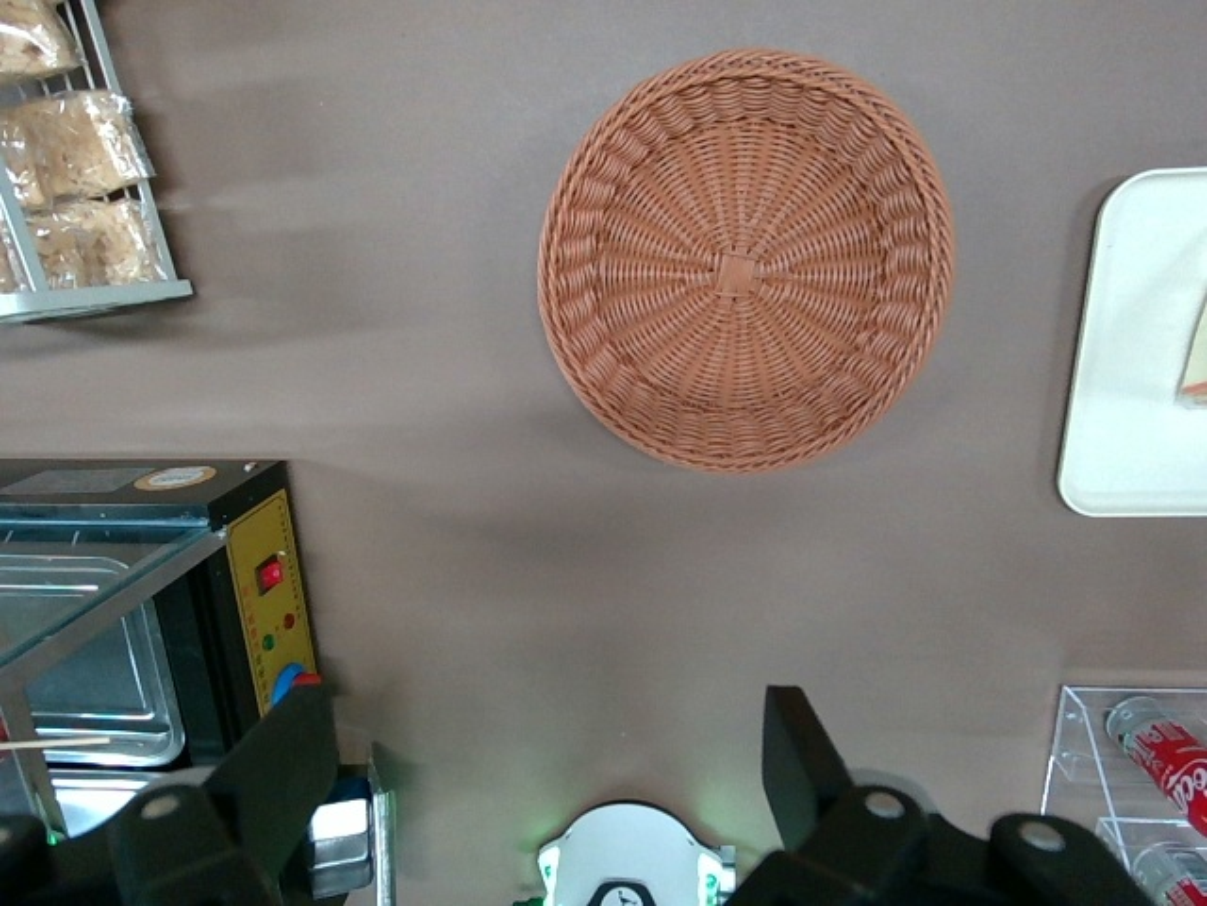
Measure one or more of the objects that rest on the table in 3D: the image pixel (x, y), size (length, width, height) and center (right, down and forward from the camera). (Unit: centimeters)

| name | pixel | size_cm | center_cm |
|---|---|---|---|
| round wicker basket | [745, 261] | [28.3, 28.0, 6.1] | [10.1, -13.2, 54.8] |

